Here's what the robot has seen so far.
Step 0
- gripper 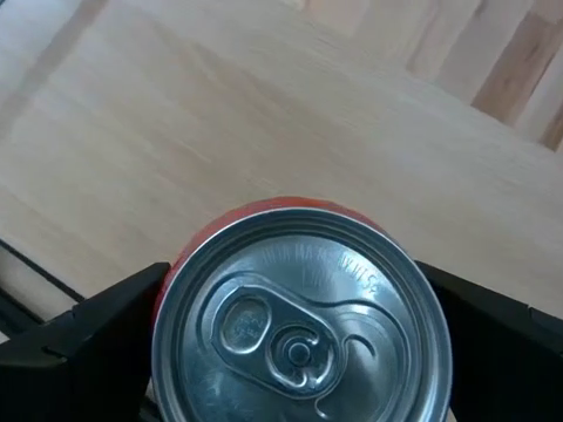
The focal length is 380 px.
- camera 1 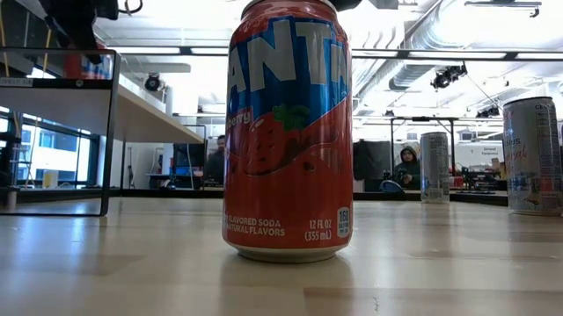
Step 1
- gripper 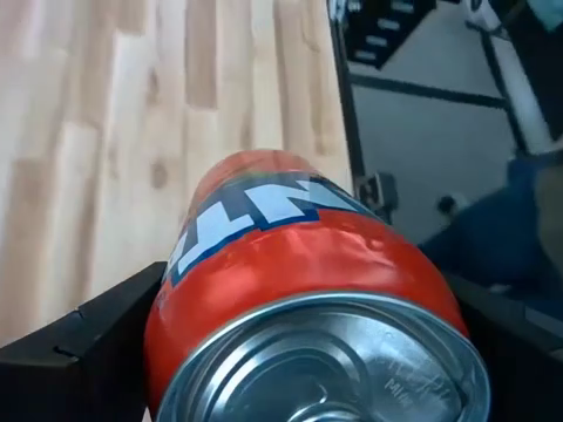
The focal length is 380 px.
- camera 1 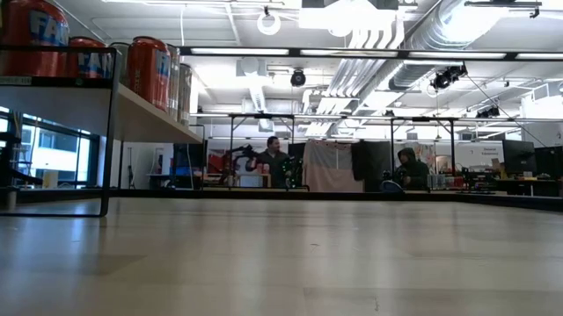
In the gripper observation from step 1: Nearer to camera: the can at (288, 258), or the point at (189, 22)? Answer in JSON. {"answer": "can at (288, 258)"}
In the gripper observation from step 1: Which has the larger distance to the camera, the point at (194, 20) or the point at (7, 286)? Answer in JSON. {"answer": "point at (194, 20)"}
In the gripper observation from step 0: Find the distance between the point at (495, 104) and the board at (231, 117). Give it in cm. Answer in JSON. {"answer_cm": 29.3}
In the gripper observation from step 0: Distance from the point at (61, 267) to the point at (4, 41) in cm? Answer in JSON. {"answer_cm": 13.8}
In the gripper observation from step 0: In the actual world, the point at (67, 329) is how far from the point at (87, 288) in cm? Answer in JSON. {"answer_cm": 13.8}
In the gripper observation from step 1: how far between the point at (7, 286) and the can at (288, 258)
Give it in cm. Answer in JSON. {"answer_cm": 39.2}
